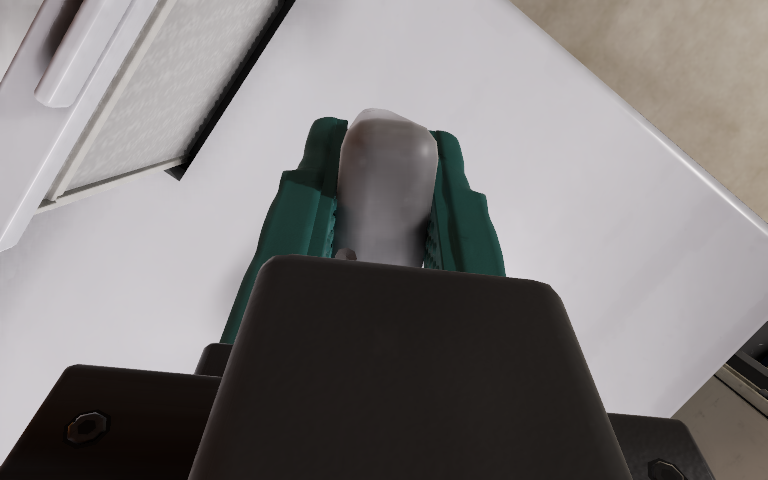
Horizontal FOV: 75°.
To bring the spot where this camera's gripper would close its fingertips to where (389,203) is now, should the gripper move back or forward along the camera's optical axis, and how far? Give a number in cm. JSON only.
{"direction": "back", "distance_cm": 4.7}

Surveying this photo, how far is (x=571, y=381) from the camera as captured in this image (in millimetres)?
42

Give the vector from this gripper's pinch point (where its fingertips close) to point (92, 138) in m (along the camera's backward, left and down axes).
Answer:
(-0.068, 0.135, -0.017)

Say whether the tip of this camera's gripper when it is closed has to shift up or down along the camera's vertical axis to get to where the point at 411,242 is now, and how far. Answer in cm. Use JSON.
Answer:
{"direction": "down", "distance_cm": 3.1}

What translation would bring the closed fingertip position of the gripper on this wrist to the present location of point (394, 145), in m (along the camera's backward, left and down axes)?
(0.050, -0.003, 0.009)

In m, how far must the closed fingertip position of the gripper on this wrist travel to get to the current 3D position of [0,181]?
0.146

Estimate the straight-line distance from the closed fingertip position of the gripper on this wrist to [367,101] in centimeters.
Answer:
22.7

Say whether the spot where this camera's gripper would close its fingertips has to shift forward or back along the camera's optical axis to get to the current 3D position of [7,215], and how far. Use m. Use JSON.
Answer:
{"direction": "forward", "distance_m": 0.027}

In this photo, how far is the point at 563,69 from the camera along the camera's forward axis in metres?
0.379

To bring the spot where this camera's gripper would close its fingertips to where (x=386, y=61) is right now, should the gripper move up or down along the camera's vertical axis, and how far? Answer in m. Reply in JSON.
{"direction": "up", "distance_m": 0.102}

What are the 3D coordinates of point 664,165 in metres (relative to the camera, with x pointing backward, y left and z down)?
(-0.401, -0.223, -0.059)

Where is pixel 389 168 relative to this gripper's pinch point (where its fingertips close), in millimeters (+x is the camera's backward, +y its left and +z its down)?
(50, -1, 14)

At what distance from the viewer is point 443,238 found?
0.113m

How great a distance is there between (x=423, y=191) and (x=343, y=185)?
0.063 feet

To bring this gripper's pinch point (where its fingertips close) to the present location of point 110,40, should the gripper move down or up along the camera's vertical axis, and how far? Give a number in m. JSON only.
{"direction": "up", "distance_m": 0.040}

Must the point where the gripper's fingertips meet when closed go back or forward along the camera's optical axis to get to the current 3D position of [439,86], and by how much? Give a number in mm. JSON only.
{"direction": "forward", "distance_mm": 213}

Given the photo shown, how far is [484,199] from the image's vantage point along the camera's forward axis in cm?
12.9

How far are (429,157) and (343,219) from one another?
2.5 cm

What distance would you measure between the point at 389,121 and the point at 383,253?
31mm

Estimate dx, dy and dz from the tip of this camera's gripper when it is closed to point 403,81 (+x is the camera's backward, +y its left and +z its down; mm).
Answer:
(-212, -15, -88)
